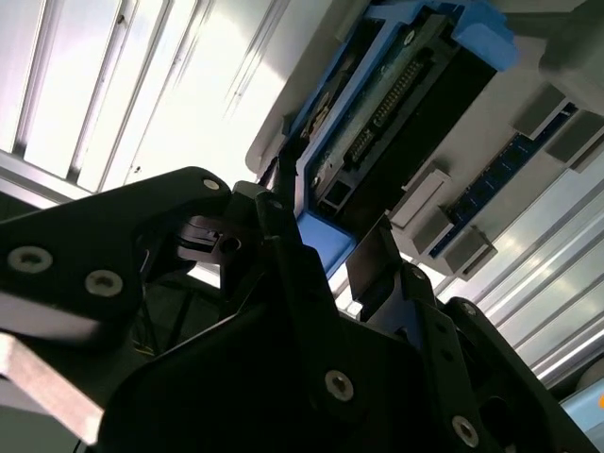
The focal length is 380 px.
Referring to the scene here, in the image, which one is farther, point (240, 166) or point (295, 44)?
point (240, 166)

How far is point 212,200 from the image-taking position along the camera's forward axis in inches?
4.06

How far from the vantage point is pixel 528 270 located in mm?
335

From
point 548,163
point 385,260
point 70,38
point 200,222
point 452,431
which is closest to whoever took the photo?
point 452,431

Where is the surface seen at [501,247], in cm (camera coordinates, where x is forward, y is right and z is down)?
(32.3, 17.5, 2.0)

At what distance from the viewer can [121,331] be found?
62 mm

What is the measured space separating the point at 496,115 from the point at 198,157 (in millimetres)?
216

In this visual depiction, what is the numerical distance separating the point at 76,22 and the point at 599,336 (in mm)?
529

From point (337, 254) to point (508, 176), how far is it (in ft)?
0.602

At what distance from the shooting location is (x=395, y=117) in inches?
4.42

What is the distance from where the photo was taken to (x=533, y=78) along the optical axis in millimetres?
246

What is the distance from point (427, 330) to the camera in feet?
0.289

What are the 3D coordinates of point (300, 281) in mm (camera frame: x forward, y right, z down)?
(83, 0, 13)

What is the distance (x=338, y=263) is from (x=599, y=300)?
358 mm

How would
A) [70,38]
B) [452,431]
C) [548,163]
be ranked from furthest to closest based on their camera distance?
[548,163]
[70,38]
[452,431]

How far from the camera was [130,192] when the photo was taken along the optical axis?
88 mm

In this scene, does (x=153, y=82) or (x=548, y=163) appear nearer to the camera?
(x=153, y=82)

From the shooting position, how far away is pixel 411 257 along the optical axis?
32.0 centimetres

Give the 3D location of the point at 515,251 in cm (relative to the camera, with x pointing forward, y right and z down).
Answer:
(32.5, 18.8, 2.3)

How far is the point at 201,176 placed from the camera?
10.9 cm

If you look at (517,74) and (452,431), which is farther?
(517,74)

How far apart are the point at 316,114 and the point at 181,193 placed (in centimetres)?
11.9

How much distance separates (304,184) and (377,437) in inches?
3.54
